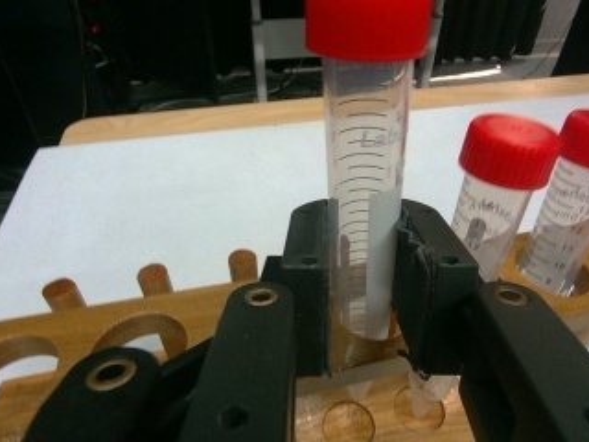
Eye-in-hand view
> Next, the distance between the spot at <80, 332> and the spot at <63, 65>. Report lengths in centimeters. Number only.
133.5
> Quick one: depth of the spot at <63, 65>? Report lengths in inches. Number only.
47.0
